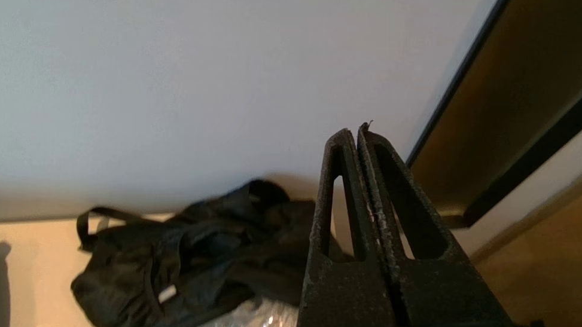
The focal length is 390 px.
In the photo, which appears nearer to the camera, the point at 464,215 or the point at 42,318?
the point at 42,318

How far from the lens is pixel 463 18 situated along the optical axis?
444 mm

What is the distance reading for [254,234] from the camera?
690 mm

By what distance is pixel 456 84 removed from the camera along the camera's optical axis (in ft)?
1.74

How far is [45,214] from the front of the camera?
0.82 m

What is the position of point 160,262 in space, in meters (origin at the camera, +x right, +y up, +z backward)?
(-0.236, -0.180, -0.706)

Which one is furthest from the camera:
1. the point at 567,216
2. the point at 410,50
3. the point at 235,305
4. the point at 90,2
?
the point at 567,216

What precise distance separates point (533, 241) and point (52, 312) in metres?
1.76

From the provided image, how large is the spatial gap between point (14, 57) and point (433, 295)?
54.1 cm

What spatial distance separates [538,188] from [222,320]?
2.634 ft

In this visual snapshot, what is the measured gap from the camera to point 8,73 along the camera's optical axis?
1.570 ft

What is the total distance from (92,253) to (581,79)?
3.078 ft

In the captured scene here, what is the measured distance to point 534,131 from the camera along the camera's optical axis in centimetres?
73.8

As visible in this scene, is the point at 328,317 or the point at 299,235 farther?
the point at 299,235

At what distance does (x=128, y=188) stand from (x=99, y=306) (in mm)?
213

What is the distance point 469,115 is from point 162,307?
610 mm

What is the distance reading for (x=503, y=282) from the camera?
1.56 m

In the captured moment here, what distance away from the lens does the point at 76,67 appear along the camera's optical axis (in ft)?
1.56

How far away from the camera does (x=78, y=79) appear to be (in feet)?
1.62

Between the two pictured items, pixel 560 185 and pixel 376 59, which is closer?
pixel 376 59

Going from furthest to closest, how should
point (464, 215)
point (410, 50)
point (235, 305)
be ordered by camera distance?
point (464, 215), point (235, 305), point (410, 50)

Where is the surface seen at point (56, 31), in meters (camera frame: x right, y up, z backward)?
(-0.260, 0.146, -0.431)

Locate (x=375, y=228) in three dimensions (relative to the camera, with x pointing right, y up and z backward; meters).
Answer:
(0.020, -0.016, -0.092)
